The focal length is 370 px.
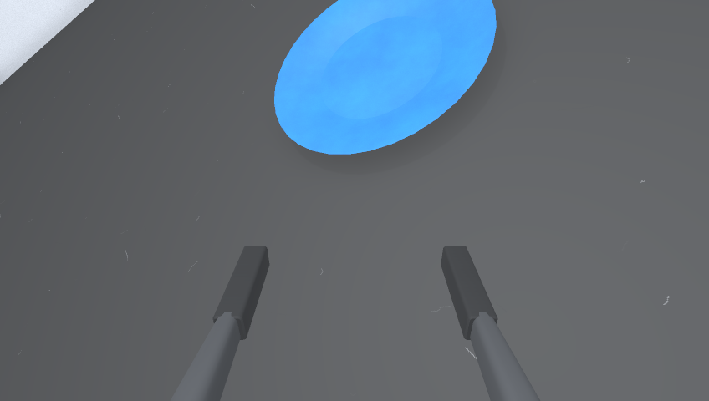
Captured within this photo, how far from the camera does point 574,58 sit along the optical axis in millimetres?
280

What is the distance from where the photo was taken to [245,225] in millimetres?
356

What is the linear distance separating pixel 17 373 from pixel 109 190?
0.231 m

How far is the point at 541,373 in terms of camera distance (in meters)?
0.205

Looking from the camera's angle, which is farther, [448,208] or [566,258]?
[448,208]

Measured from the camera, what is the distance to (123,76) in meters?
0.642

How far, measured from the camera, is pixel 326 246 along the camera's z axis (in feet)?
0.999

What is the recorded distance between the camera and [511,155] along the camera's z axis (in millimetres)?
268

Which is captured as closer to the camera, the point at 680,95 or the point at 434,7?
the point at 680,95

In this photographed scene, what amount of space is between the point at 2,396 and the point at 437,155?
53.5cm

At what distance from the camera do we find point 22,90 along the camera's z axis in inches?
34.12

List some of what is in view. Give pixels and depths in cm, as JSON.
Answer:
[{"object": "plate", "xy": [380, 70], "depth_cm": 36.1}]

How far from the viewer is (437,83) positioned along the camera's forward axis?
316mm

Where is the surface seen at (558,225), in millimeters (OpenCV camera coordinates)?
(131, 16, 234)

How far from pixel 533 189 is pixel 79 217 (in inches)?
22.00

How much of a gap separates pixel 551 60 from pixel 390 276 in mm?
211

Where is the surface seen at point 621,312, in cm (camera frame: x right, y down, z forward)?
(14.7, 6.2, 20.1)

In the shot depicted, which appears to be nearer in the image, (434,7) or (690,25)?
(690,25)
